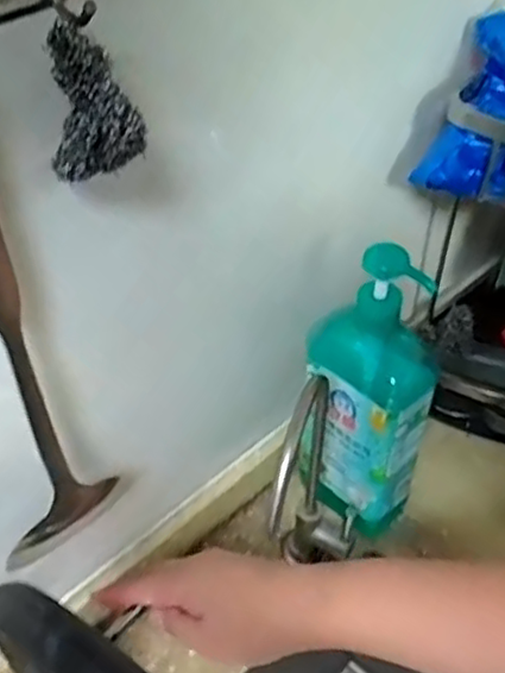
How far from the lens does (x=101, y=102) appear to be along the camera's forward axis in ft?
1.04

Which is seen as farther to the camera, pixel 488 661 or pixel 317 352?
pixel 317 352

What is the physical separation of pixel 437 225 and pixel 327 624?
0.44 m

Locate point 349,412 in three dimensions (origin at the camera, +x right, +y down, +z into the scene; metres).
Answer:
(0.077, 0.060, 0.586)

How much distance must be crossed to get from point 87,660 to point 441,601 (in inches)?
8.15

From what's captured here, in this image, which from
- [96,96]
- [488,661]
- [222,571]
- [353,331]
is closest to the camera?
[96,96]

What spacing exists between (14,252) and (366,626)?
0.916 feet

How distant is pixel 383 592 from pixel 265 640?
3.24 inches

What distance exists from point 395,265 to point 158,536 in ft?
0.99

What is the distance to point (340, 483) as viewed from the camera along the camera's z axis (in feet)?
2.13

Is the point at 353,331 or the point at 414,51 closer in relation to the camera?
the point at 353,331

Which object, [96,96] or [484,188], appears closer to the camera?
[96,96]

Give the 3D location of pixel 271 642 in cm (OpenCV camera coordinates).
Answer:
(1.1, 18.5, 44.3)

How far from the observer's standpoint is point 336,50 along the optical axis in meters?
0.84

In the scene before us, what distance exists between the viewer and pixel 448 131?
22.17 inches

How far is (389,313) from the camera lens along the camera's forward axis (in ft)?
1.77

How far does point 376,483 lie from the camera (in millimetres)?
609

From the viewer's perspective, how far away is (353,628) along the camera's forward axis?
41.9cm

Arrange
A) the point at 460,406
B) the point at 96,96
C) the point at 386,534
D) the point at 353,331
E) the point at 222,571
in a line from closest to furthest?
the point at 96,96
the point at 222,571
the point at 353,331
the point at 386,534
the point at 460,406

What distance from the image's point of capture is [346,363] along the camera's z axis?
22.32 inches

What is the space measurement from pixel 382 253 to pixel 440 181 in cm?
10.7

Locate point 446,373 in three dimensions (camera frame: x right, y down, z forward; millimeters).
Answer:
(189, 37, 725)

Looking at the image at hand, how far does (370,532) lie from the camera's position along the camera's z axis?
2.198 ft
